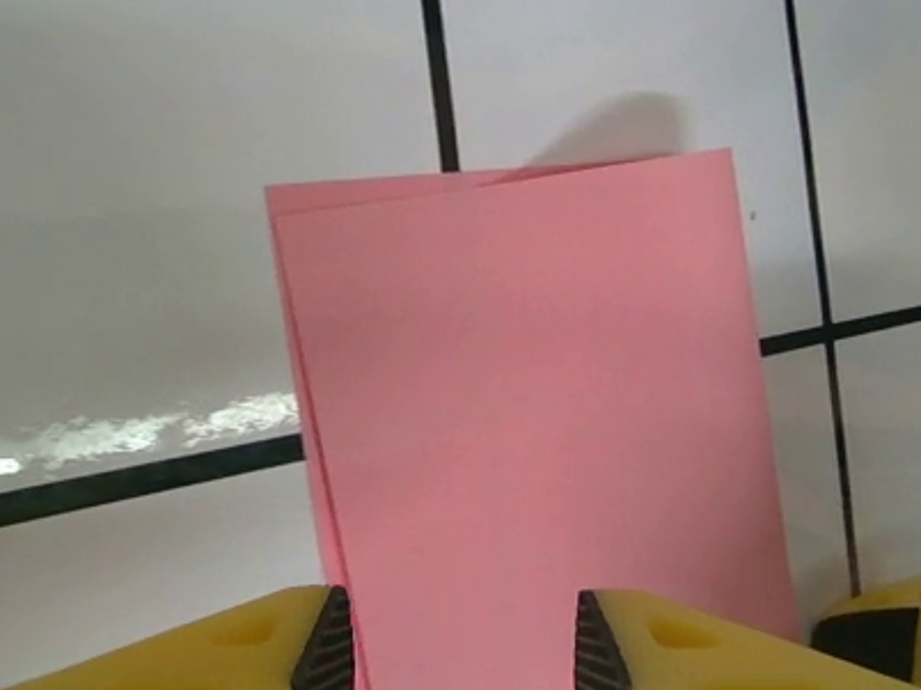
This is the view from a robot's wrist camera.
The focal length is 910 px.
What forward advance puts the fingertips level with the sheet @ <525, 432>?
approximately 5.8 centimetres
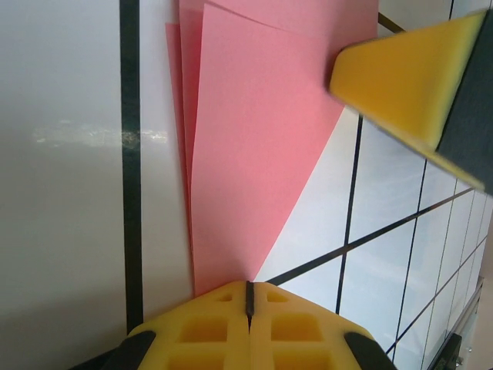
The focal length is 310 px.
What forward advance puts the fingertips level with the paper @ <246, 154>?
approximately 1.3 centimetres
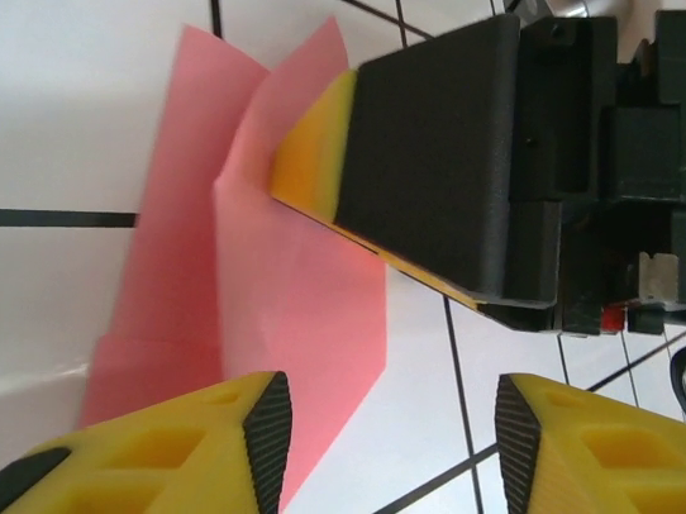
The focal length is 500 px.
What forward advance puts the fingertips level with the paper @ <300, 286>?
approximately 6.8 centimetres
